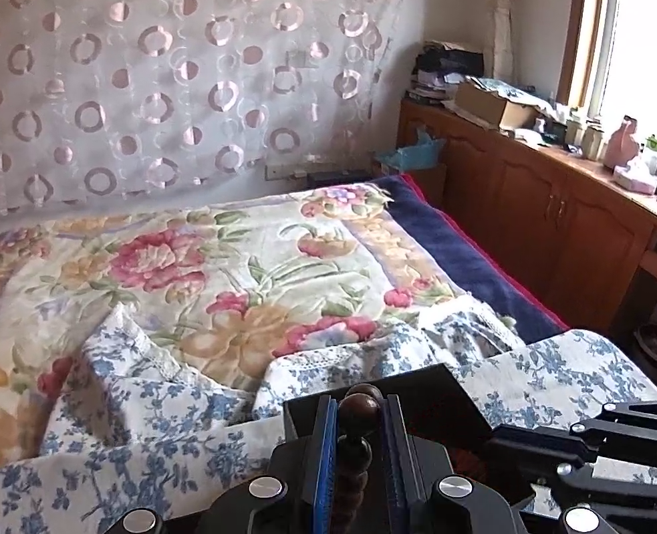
1. Depth of the spot at (347,148) minus depth of the spot at (641,140)? Measure in cm. Format: JSON
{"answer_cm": 92.0}
2. I'm trying to tell which is farther from the camera, the spot at (347,449) or the spot at (177,308). Format: JSON
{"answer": "spot at (177,308)"}
3. Depth estimate for the spot at (132,386), please. Measure in cm. Format: JSON
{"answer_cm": 58.5}
4. Estimate how far from the lens the spot at (325,254) is. Measure in cm. Format: JSON
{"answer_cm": 109.1}
